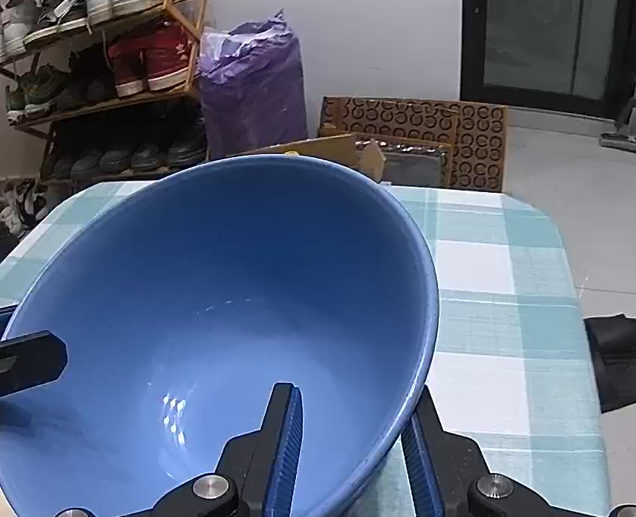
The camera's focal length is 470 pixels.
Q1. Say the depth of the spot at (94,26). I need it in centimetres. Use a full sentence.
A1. The depth of the spot at (94,26) is 92.7 cm.

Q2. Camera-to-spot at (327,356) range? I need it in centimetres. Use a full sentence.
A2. The spot at (327,356) lies at roughly 19.0 cm from the camera.

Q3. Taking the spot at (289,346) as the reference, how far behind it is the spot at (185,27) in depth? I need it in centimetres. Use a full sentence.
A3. The offset in depth of the spot at (185,27) relative to the spot at (289,346) is 79.5 cm.

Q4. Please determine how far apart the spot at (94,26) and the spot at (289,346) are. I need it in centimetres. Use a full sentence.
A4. The distance separating the spot at (94,26) and the spot at (289,346) is roughly 107.7 cm.

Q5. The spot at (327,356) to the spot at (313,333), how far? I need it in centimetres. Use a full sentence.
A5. The distance from the spot at (327,356) to the spot at (313,333) is 1.4 cm.

